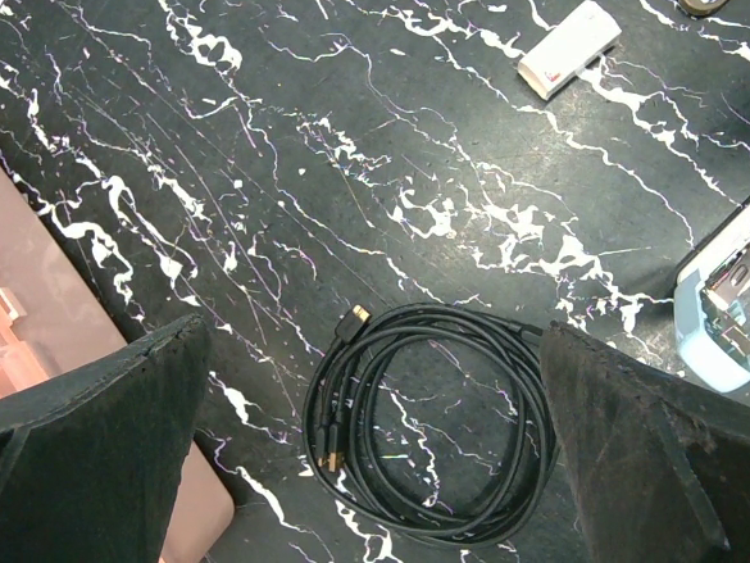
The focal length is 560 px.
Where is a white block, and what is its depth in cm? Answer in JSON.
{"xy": [575, 42], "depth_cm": 32.5}
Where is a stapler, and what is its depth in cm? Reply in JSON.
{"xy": [722, 268], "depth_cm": 29.5}
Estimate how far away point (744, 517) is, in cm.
6.6
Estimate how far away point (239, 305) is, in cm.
39.4
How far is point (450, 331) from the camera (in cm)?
35.0
